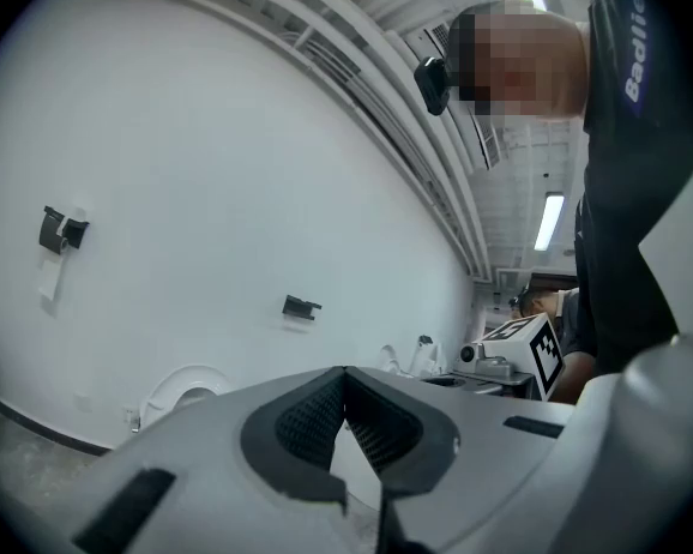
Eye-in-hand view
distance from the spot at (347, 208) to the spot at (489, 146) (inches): 52.6
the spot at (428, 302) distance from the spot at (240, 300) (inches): 76.6
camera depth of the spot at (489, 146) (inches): 42.3
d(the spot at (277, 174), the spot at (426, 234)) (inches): 65.2
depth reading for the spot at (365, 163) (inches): 48.3
